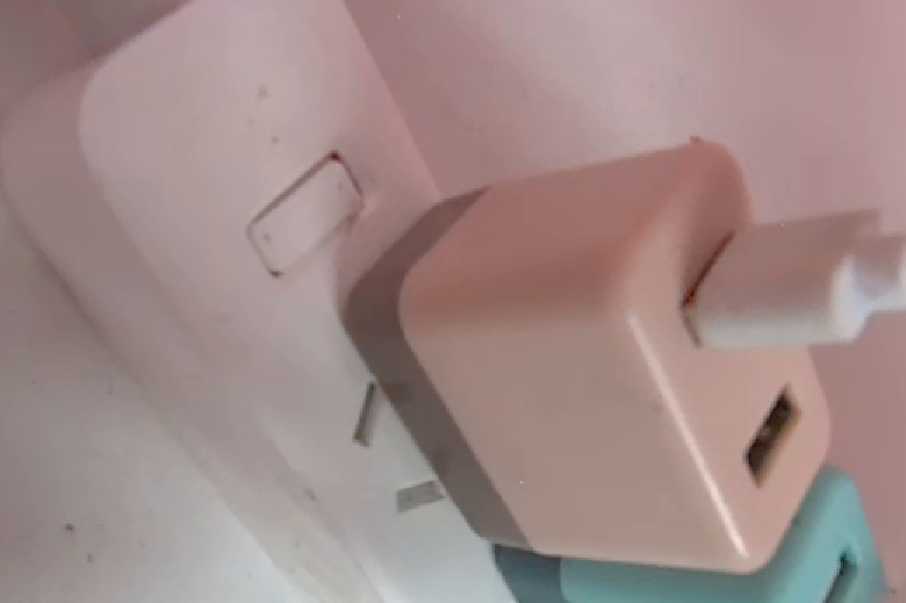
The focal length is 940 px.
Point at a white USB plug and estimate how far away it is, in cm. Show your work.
Pixel: (777, 292)
Edge pixels: (799, 220), (817, 345)
Size in pixels = sqrt((817 - 799)**2 + (345 - 220)**2) = 126 px
Real size ~ 1.1 cm
Distance = focal length * real size / size in pixels = 940 * 1.1 / 126 = 8.2 cm
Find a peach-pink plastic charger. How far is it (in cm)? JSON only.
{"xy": [588, 373], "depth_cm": 9.4}
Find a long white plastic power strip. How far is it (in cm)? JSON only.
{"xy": [215, 115], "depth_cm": 10.5}
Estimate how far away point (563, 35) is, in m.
0.180
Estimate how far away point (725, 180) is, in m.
0.094
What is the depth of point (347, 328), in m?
0.117
